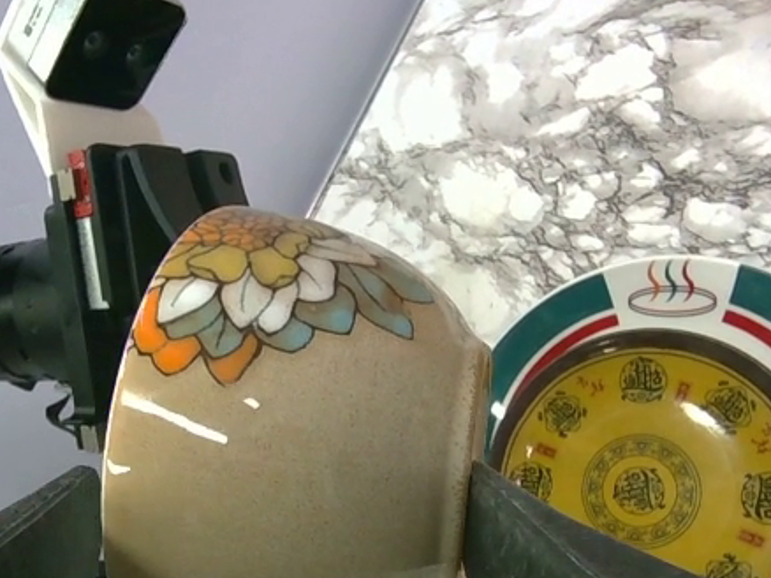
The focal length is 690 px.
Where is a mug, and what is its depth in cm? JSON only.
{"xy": [296, 425], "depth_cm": 12.2}
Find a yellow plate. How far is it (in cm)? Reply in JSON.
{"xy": [653, 434], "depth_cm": 33.4}
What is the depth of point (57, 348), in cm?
24.4
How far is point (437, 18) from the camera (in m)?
0.649
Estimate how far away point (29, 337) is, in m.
0.248
